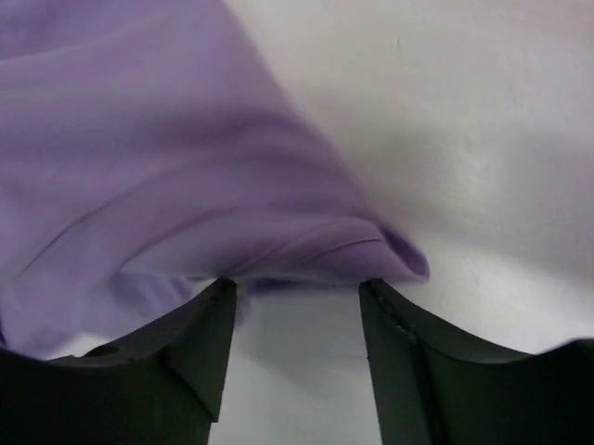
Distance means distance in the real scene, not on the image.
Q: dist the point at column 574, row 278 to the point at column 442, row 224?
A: Roughly 5.6cm in a straight line.
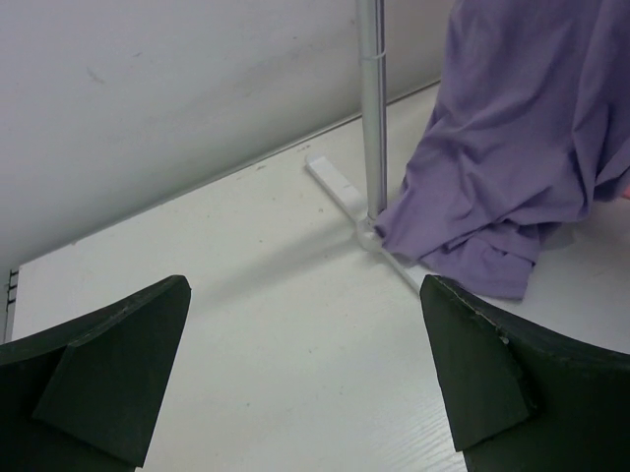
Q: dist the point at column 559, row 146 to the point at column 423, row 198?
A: Roughly 16.0cm in a straight line.
